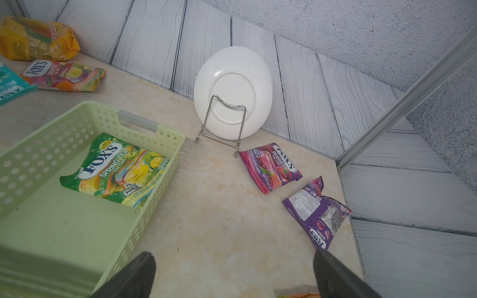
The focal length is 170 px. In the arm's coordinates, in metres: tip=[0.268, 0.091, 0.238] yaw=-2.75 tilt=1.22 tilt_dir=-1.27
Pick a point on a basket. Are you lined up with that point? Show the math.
Basket: at (70, 235)
Going straight down, the gripper lands: below the image
Gap right in the image ≈ -0.209 m
Gap up in the image ≈ 0.065 m
Image right, in the arm's axes = (cos(yaw), sin(yaw)) = (cos(-2.75), sin(-2.75)) = (-0.924, -0.382)
Image up, in the arm's axes = (-sin(yaw), cos(yaw)) = (0.382, -0.924)
Move = gap right * image right + gap up * image up = -0.209 * (-0.924, -0.382) + 0.065 * (0.382, -0.924) = (0.218, 0.020) m
Target = tip + move = (0.268, 0.091) + (0.218, 0.020) = (0.486, 0.111) m
Distance to move = sqrt(0.218^2 + 0.020^2) = 0.219 m
Lined up (within 0.02 m)? 0.219 >= 0.02, so no
